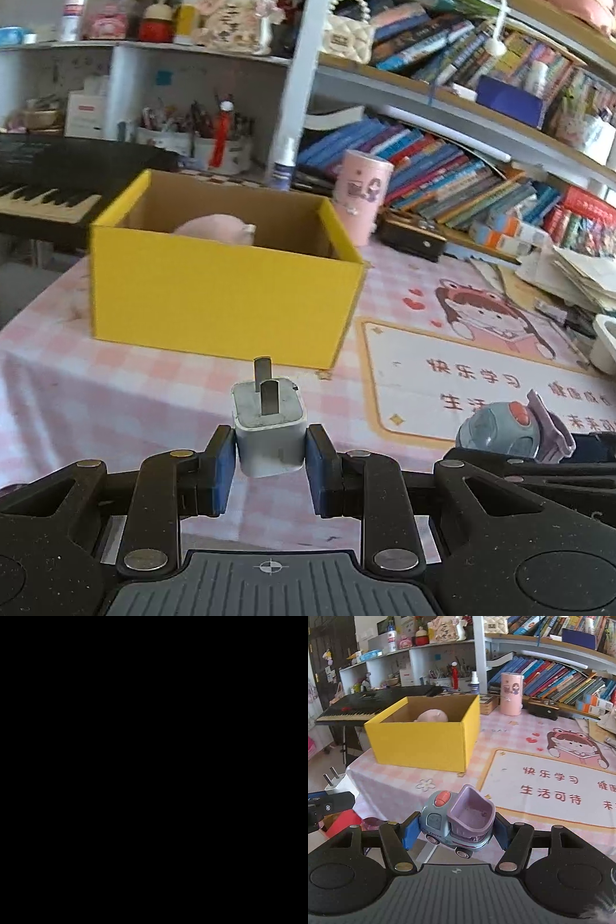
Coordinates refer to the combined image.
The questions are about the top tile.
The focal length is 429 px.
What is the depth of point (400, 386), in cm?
42.0
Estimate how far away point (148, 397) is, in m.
0.341
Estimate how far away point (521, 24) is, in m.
0.604
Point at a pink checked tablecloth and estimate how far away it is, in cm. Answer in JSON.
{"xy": [88, 372], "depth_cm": 34.6}
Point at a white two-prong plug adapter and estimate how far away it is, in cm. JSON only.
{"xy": [269, 432], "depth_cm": 12.9}
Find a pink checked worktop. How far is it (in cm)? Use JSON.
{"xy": [133, 389], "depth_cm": 34.2}
